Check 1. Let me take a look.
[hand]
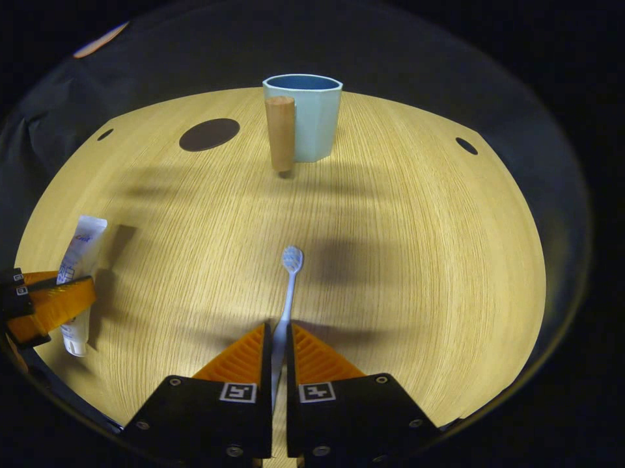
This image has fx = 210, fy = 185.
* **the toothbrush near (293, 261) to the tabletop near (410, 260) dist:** 4.2 inches
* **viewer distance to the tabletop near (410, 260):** 6.9 inches
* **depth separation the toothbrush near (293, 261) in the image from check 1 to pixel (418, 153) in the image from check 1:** 3.7 inches
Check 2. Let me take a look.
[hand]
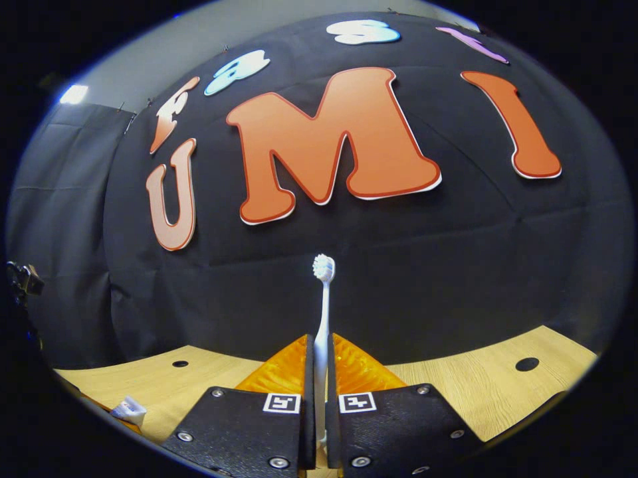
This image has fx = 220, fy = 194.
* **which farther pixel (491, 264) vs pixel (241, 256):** pixel (241, 256)
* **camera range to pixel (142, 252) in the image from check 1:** 5.9 inches
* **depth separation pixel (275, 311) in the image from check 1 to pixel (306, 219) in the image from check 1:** 1.6 inches
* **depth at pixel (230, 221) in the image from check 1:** 6.9 inches
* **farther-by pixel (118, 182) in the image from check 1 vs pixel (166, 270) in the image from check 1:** 1.7 inches
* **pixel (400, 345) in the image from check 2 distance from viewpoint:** 13.5 inches
